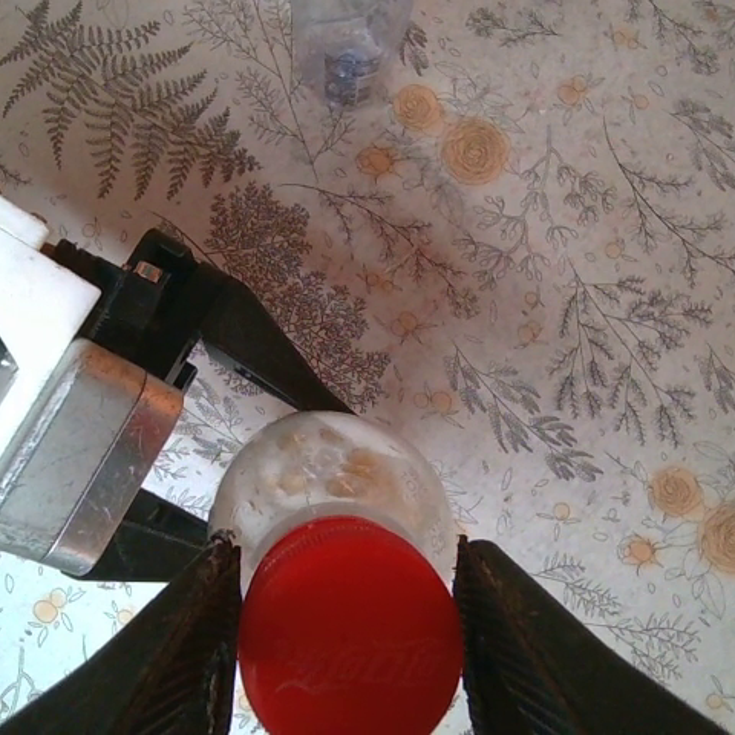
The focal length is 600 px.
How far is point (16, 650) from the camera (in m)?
0.311
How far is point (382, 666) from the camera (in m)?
0.075
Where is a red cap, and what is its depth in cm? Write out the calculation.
Pixel: (352, 631)
Edges: (241, 625), (460, 625)
Span in the image = 460 - 241 = 219 px
True span ≈ 2.9 cm
Distance = focal length · true span / span in the image = 600 · 2.9 / 219 = 7.9 cm
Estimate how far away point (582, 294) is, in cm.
33.3
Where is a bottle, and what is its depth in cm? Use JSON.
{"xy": [345, 39], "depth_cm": 26.9}
